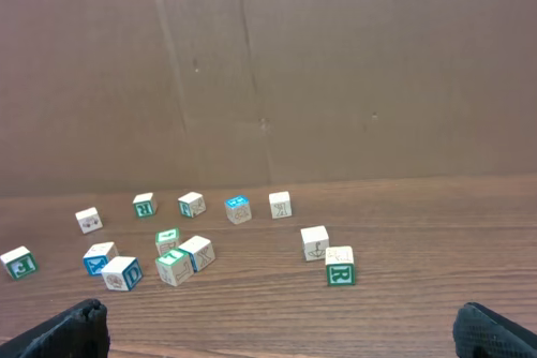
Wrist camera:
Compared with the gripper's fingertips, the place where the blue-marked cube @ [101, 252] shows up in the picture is higher.
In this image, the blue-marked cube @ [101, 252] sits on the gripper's left.
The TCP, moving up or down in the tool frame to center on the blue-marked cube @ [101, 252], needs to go 19.2 cm down.
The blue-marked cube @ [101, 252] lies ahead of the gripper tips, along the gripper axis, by 30.8 cm.
